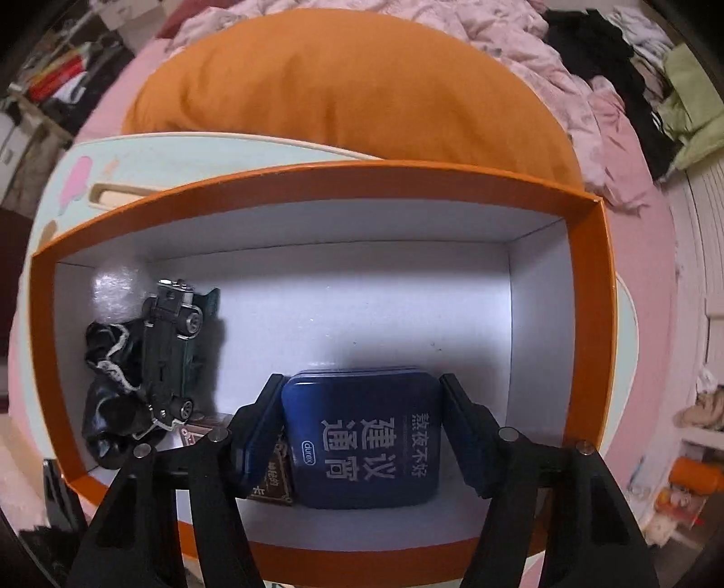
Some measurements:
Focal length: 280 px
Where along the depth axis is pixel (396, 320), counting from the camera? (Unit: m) 0.13
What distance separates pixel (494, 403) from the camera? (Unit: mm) 123
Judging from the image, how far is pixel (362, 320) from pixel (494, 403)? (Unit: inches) 3
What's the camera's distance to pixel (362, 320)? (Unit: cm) 13
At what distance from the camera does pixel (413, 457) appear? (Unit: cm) 9
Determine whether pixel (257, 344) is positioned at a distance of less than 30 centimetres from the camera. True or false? true
